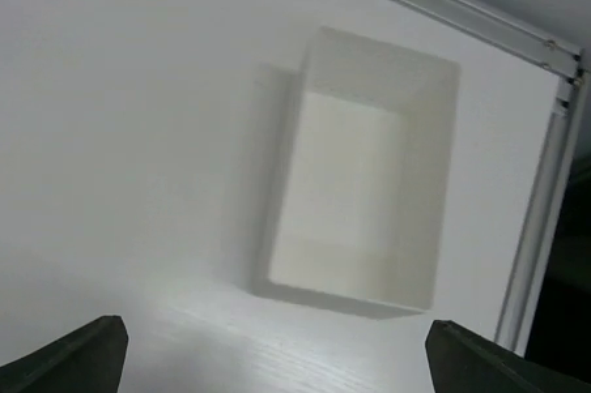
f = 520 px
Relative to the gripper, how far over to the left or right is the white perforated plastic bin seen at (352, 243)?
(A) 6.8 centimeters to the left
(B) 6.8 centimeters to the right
B

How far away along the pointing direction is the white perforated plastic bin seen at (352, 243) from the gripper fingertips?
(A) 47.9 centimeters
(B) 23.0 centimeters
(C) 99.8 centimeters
B

